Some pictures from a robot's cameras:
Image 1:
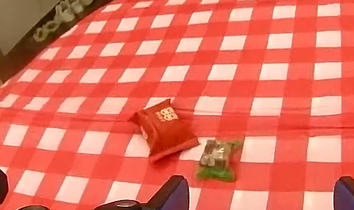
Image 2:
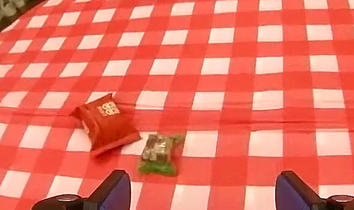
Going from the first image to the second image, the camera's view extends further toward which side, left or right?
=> Right
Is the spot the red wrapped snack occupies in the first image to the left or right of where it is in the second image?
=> Right
